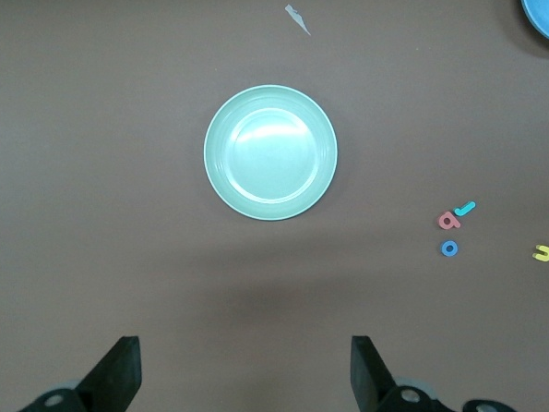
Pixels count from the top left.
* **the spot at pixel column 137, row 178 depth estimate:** 0.56 m.
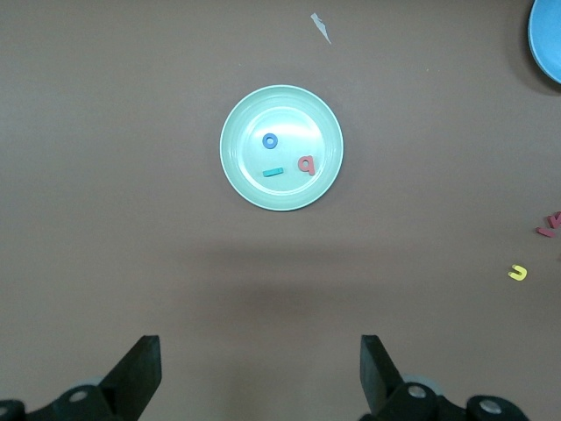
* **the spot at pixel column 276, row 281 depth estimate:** 0.60 m.
